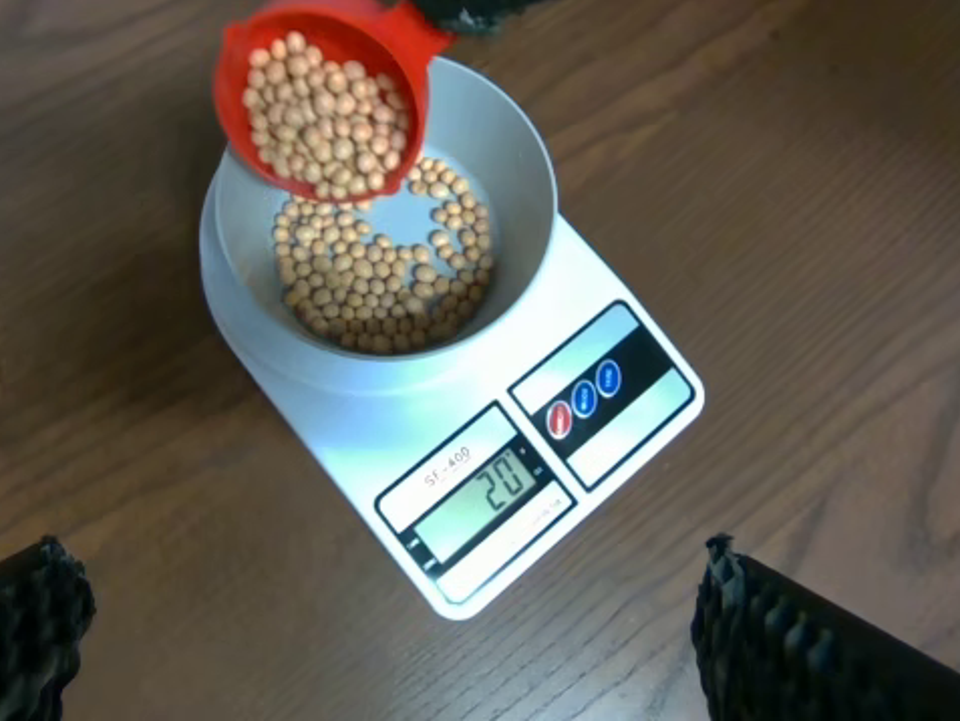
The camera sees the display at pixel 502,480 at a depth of 27.1 cm.
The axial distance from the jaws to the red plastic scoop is 12.0 cm.
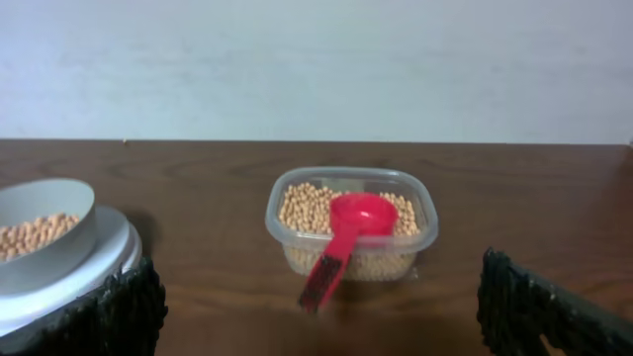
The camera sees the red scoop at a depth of 32.9 cm.
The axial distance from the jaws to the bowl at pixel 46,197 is 21.0 cm.
